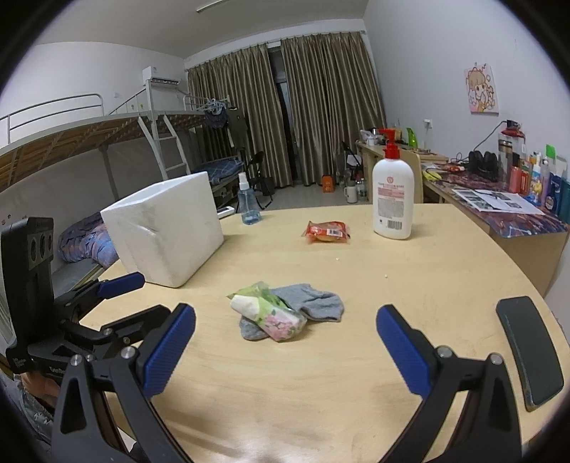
Prompt: From the camera's viewpoint, is pixel (227,139) closer in than the socks at (281,315)? Write 1 for yes and 0 for no.
Response: 0

Prompt: How far back from the lens is pixel (328,172)? I need it in m. No need to be exact.
Response: Around 3.4 m.

Prompt: Estimate the distance that separates the socks at (281,315) and pixel (196,170). I need it in m. No need to be exact.
Response: Around 3.6 m.

Prompt: Is pixel (263,166) farther from the camera than pixel (391,233)? Write 1 for yes and 0 for no.
Response: 1

Prompt: Checking: how far is pixel (403,174) from my camera right now? I need it in m. No need to be exact.
Response: Around 0.3 m.

